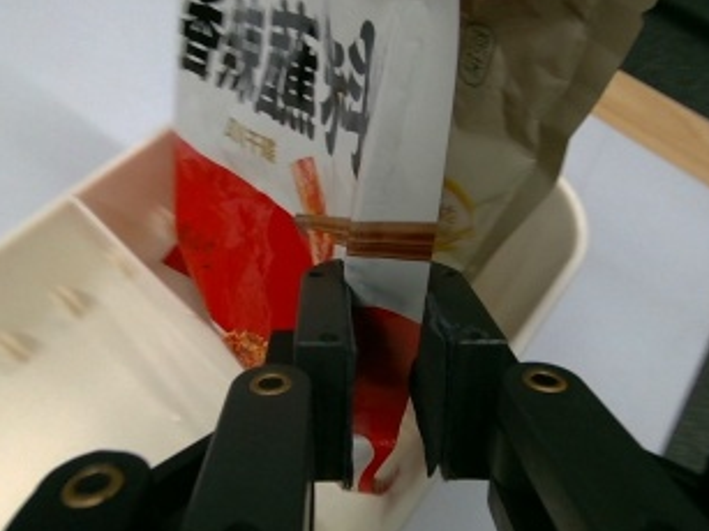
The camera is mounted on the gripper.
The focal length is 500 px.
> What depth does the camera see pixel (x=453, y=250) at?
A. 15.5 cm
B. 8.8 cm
A. 15.5 cm
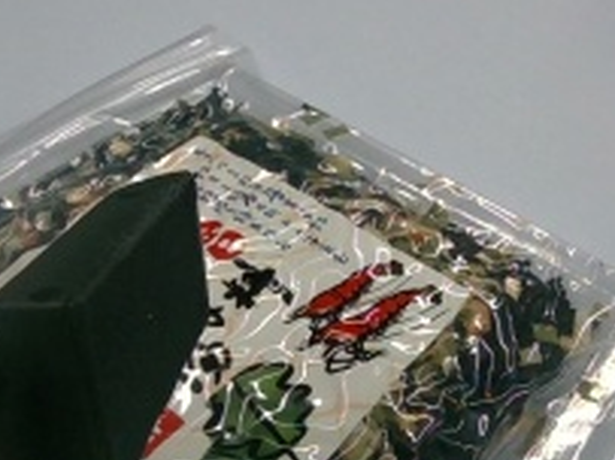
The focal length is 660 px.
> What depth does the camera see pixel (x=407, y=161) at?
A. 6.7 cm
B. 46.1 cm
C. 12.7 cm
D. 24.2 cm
D. 24.2 cm
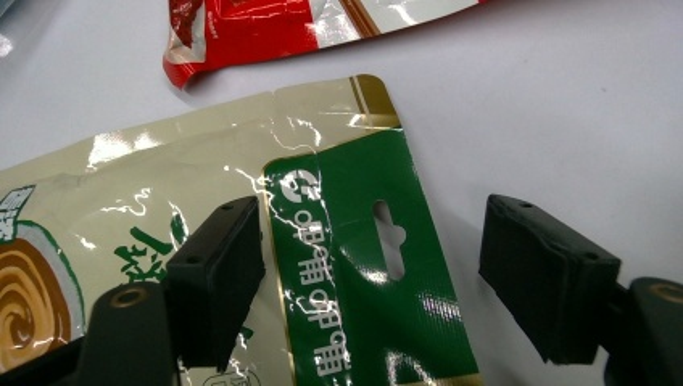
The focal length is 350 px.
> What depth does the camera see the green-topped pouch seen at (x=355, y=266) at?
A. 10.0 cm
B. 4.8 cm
A. 10.0 cm
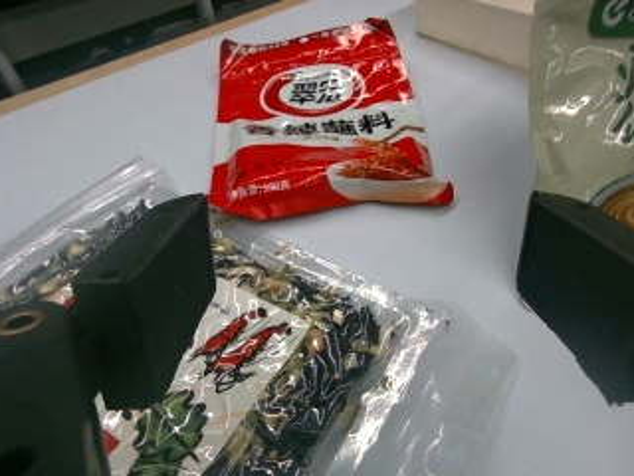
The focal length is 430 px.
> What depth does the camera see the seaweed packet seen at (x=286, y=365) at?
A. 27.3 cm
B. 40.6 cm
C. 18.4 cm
C. 18.4 cm
